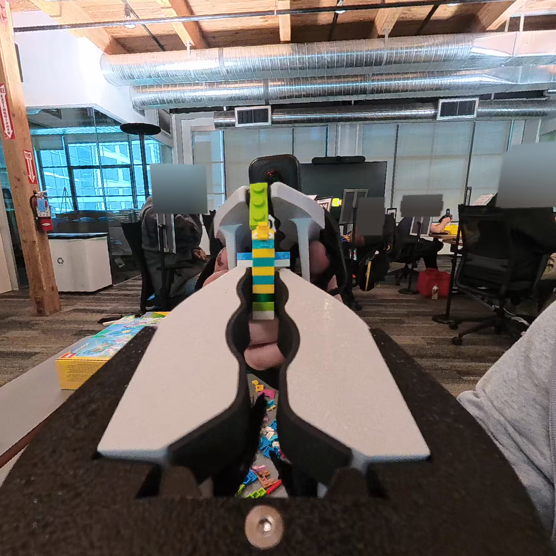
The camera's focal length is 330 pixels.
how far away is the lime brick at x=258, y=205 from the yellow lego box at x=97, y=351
That's roughly 598 millimeters.
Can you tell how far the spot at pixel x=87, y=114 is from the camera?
Roughly 4388 millimeters from the viewpoint.
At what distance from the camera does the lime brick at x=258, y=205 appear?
Depth: 142 millimeters.
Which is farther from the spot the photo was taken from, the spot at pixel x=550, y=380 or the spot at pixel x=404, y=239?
The spot at pixel x=404, y=239 is more distant.
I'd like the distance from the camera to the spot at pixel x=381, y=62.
The camera is 4472 millimeters from the spot at pixel x=381, y=62.
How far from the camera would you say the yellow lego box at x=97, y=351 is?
603 millimeters.
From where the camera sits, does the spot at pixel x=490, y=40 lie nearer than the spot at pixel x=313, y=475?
no
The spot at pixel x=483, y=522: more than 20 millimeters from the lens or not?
yes
